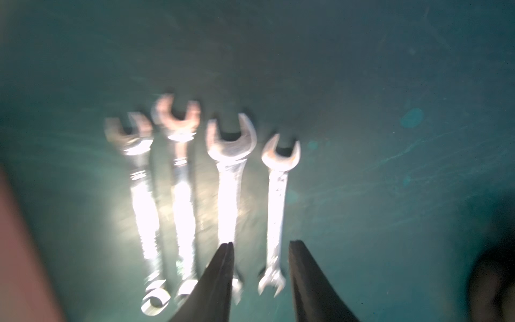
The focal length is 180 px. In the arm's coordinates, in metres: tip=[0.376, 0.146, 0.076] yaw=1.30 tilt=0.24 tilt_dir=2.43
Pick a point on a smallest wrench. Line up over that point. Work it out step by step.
Smallest wrench: at (277, 212)
Spot straight below the gripper: (254, 203)
Offset right in the picture: about 0.020 m
Offset up in the picture: about -0.009 m
Picture right, in the arm's axes = (cos(yaw), sin(yaw)) = (cos(1.30), sin(1.30)) = (0.267, 0.964)
Picture up, in the arm's axes = (-sin(yaw), cos(yaw)) = (-0.964, 0.267)
Move = offset right * picture right + offset up * picture up = 0.020 * (0.267, 0.964) + (-0.009) * (-0.964, 0.267) = (0.014, 0.017) m
New position = tip + move = (0.376, 0.146) + (0.014, 0.017) = (0.390, 0.163) m
Length of the move = sqrt(0.014^2 + 0.017^2) = 0.022 m
Lined up to begin with (within 0.02 m)? 0.022 >= 0.02, so no
